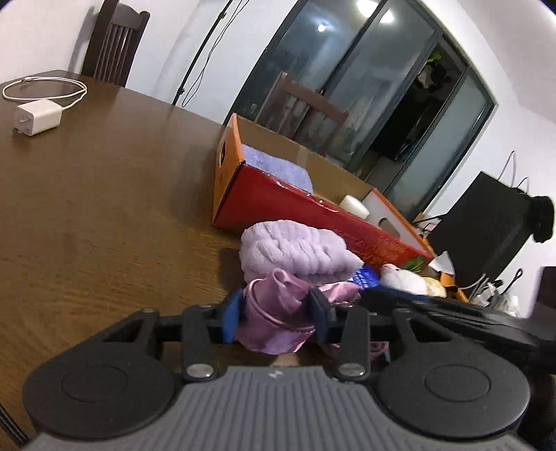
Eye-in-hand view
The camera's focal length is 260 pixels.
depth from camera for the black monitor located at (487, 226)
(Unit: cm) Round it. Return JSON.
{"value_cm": 56}
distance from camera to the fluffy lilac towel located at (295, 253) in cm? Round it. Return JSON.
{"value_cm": 20}
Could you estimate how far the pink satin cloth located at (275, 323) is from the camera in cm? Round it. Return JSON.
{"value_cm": 13}
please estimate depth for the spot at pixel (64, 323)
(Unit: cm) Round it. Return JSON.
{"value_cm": 10}
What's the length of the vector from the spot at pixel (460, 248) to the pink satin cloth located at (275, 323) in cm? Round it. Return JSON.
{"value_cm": 72}
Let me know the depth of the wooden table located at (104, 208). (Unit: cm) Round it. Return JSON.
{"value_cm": 18}
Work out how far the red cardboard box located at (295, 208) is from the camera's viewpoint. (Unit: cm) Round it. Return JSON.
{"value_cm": 24}
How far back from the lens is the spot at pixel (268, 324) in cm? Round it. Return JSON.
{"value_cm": 13}
